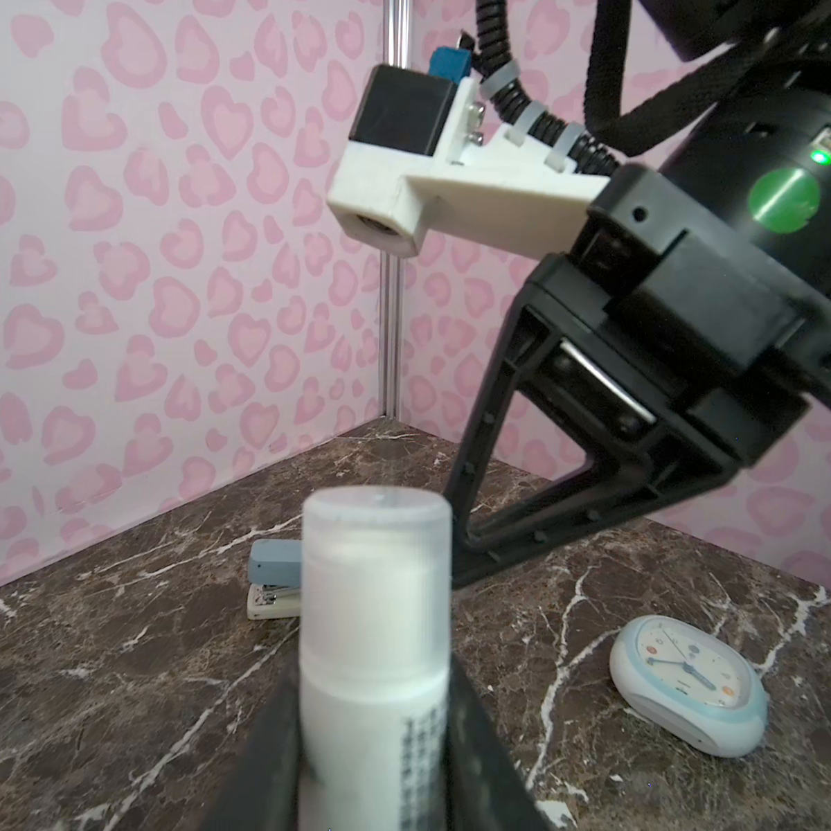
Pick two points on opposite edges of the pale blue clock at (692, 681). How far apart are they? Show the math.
Actual span ~ 8.6 cm
Edge pixels: (665, 728), (718, 640)
Apparent span = sqrt((718 - 665)**2 + (728 - 640)**2) = 103 px
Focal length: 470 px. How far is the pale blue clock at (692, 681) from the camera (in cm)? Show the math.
Distance from the camera = focal length * actual span / apparent span = 470 * 8.6 / 103 = 39.2 cm
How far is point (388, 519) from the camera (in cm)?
7.3
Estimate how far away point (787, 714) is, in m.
0.38
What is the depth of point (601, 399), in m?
0.12
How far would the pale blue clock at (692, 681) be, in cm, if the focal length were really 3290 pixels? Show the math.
Distance from the camera = focal length * actual span / apparent span = 3290 * 8.6 / 103 = 274.7 cm
